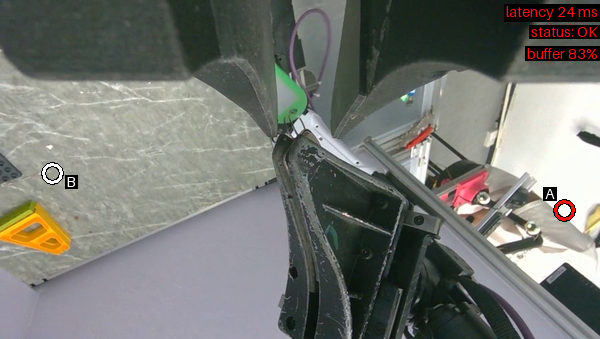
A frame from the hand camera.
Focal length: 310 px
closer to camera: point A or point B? point B
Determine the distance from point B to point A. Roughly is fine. 330 cm
